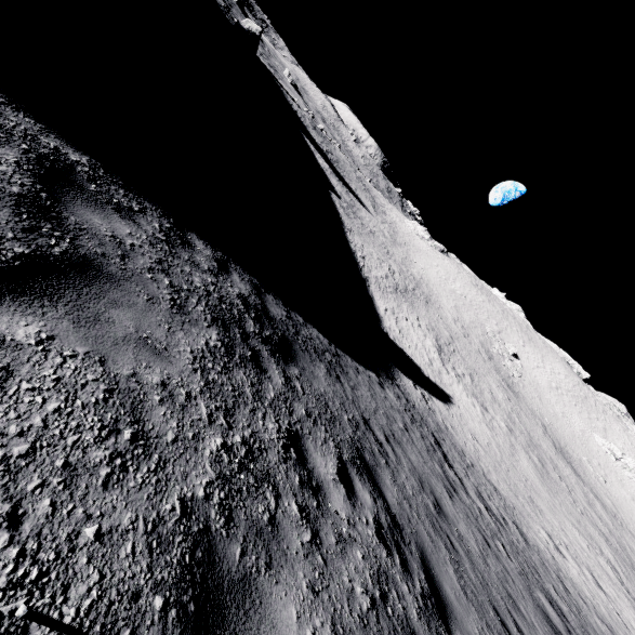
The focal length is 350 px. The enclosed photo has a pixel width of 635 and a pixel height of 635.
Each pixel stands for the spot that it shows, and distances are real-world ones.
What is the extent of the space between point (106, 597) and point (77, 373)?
4.21 feet

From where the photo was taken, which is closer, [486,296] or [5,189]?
[5,189]

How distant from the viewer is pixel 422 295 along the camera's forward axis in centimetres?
4999

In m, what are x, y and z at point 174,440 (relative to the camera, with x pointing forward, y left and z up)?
(2.66, 1.08, -0.93)

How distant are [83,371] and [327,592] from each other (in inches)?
104

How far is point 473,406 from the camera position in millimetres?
32665

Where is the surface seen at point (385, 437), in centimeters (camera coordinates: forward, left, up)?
(873, -171, -301)

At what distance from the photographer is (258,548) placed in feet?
8.78

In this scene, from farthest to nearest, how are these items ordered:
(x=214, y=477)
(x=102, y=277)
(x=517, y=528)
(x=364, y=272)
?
(x=364, y=272) > (x=517, y=528) > (x=102, y=277) > (x=214, y=477)

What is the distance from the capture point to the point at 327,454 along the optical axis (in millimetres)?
4818

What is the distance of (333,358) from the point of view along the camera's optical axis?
10.1 m

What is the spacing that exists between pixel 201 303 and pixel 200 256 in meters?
1.44

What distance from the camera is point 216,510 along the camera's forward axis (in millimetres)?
2578

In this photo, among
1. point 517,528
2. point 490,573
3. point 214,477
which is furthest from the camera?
point 517,528

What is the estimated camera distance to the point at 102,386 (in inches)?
94.9

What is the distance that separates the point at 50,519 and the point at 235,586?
1.23 m

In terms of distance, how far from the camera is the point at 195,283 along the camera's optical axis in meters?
4.85

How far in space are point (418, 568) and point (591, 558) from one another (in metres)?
27.3

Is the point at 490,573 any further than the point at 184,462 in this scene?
Yes

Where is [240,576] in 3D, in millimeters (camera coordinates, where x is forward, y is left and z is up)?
(2388, 517, -1746)

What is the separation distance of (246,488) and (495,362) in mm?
59443

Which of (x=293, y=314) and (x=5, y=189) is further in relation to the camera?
(x=293, y=314)

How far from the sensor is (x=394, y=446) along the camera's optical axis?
8886 mm
